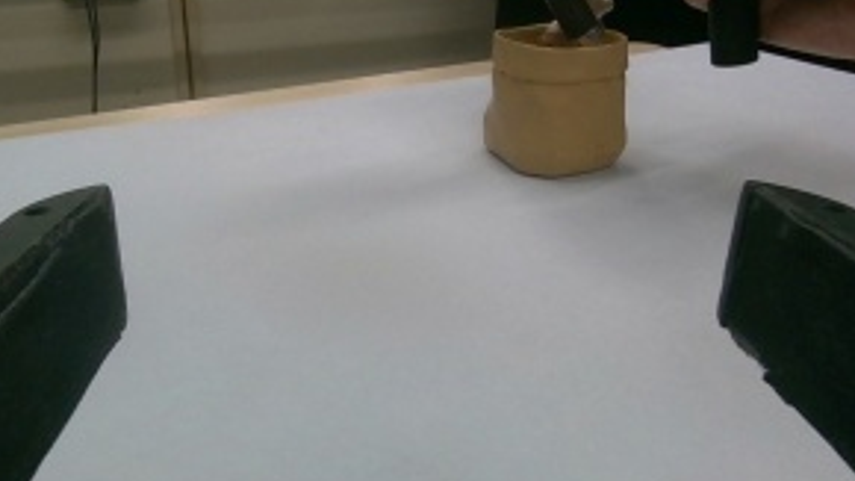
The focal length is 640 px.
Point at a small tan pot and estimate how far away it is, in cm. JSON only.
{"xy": [552, 119], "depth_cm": 36.5}
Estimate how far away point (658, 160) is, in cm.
40.5
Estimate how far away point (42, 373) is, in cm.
7.3
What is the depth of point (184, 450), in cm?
20.0
